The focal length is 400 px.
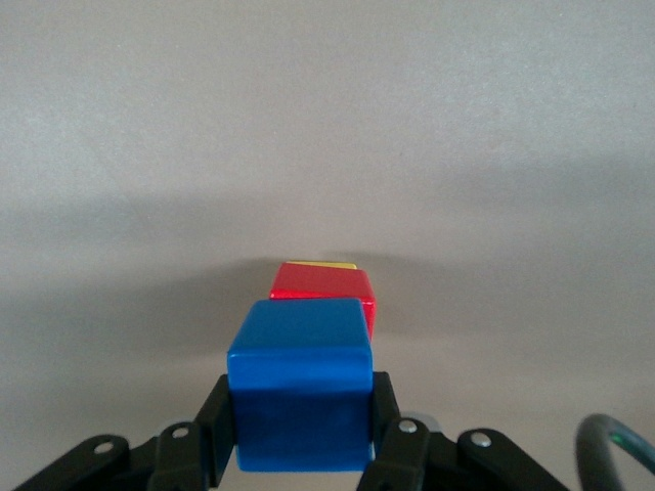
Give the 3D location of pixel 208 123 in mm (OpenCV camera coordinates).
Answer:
(-78, -80, 253)

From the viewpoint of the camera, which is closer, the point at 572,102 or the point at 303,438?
the point at 303,438

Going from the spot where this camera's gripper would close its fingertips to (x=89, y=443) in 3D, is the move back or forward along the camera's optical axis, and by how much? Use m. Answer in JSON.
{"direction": "back", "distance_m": 0.058}

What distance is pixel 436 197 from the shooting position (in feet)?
0.88

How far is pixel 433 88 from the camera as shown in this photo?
252mm

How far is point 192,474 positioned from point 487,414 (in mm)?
278

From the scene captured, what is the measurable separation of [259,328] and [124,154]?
178mm

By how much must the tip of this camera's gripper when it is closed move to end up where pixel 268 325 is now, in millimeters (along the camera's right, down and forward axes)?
(-12, -30, -14)

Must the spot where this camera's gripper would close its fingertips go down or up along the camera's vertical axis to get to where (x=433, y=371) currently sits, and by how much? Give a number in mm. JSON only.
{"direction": "down", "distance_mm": 34}

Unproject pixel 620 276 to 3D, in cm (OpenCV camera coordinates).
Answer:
(21.0, 2.1, 28.3)

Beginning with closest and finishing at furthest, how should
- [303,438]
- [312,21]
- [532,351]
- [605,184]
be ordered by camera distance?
[303,438]
[312,21]
[605,184]
[532,351]

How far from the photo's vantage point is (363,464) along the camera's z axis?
5.45 inches

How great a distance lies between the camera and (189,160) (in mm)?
258

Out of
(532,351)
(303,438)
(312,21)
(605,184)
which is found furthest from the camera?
(532,351)

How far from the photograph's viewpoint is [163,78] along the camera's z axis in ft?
0.81

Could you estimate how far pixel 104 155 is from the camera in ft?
0.84

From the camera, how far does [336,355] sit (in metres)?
0.13

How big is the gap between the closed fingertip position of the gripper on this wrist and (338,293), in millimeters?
46

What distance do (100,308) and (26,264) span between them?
58mm

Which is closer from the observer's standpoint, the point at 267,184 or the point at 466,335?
the point at 267,184

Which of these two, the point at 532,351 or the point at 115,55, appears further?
the point at 532,351

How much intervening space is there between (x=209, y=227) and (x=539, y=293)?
23.9 cm

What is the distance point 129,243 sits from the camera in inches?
10.62

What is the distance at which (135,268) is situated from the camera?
0.27 metres

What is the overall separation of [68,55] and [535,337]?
0.37 meters

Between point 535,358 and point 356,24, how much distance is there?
0.876 feet

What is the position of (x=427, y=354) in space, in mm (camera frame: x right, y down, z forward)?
(72, 80, 294)
